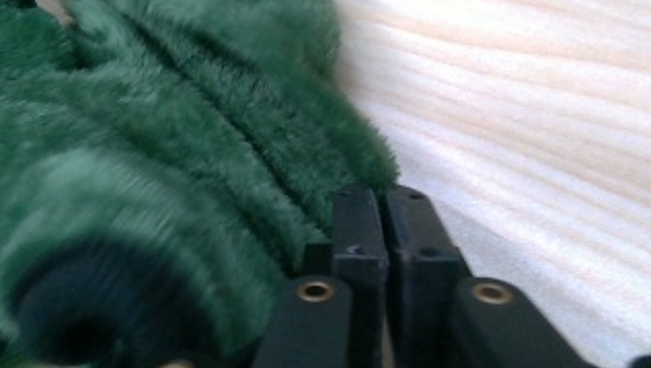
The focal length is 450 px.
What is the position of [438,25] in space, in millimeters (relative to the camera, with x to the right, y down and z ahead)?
(39, -55, 155)

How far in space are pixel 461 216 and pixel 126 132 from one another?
8.6 centimetres

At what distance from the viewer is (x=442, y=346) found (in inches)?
2.92

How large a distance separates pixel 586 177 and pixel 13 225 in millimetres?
131

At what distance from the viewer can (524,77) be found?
0.138m

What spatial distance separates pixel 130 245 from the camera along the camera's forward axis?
75 millimetres

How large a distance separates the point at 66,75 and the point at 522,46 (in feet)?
0.439

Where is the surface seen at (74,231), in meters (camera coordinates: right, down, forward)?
(-0.041, 0.008, 0.074)

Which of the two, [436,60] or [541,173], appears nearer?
[541,173]

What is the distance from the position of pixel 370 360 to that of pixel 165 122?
6.8 cm

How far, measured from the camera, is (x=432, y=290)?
0.073 meters

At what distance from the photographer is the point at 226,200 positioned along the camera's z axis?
0.094 meters

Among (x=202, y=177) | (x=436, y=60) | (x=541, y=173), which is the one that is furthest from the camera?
(x=436, y=60)

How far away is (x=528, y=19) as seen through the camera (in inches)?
5.83

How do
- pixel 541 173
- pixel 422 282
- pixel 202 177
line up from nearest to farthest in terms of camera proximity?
pixel 422 282, pixel 202 177, pixel 541 173

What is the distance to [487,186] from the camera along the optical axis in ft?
0.407

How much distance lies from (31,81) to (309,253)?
0.264 ft

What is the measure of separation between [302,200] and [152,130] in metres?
0.037

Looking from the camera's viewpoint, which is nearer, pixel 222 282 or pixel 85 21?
pixel 222 282

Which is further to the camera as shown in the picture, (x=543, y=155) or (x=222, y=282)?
(x=543, y=155)

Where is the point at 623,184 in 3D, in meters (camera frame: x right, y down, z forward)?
(0.079, 0.000, 0.116)

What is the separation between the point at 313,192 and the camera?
0.099 metres

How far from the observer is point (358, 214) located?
0.088 meters
